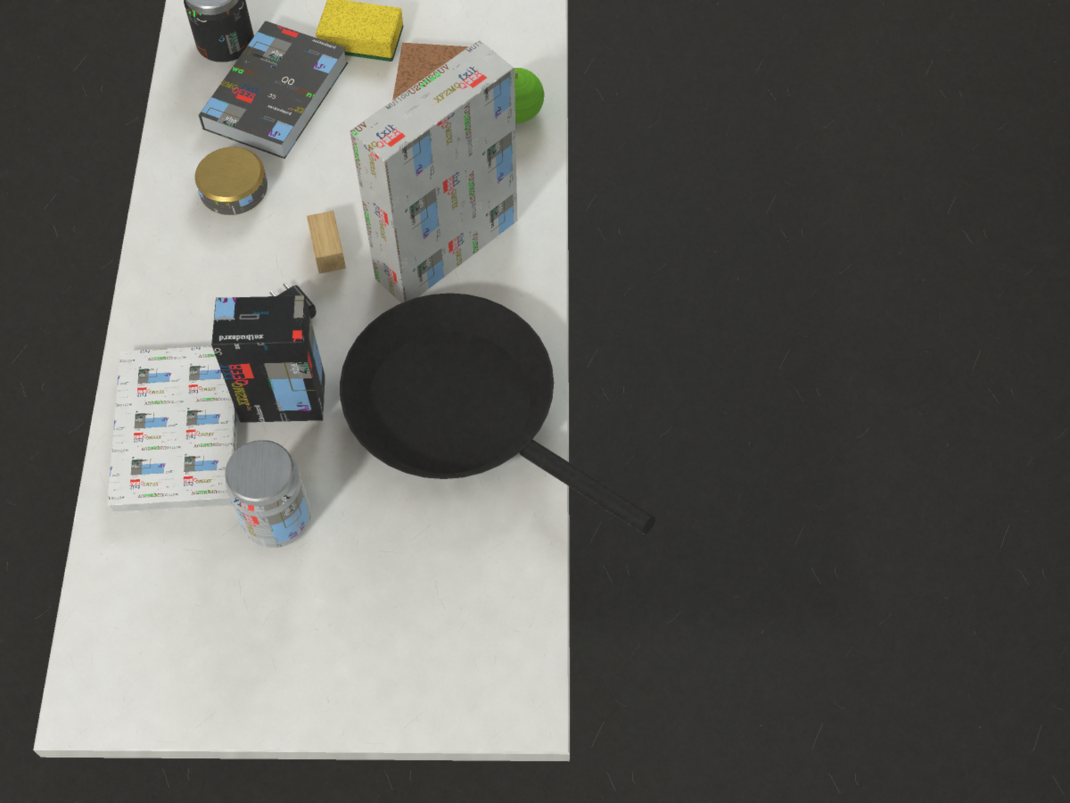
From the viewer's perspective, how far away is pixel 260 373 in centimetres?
157.6

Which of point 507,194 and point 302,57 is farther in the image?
point 302,57

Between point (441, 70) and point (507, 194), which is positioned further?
point (507, 194)

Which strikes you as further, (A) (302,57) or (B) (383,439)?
(A) (302,57)

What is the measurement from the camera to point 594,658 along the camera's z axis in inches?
85.42

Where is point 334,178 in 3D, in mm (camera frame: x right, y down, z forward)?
(-251, -279, 1841)

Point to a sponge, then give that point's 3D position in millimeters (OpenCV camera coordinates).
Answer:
[361,28], at (-226, -485, 1917)

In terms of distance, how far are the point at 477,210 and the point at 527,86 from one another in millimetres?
214

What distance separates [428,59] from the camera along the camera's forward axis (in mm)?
1909

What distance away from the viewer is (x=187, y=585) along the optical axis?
157.5cm

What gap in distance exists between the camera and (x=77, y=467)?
2.325 m

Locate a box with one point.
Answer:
(269,358)

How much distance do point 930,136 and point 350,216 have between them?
4.202ft

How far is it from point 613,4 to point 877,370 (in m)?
0.909

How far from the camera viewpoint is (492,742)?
4.892 ft

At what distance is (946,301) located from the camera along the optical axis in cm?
247.5

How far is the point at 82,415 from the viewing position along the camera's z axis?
237.1 centimetres

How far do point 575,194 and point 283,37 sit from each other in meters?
0.785

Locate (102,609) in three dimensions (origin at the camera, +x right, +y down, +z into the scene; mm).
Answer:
(-459, 221, 1562)
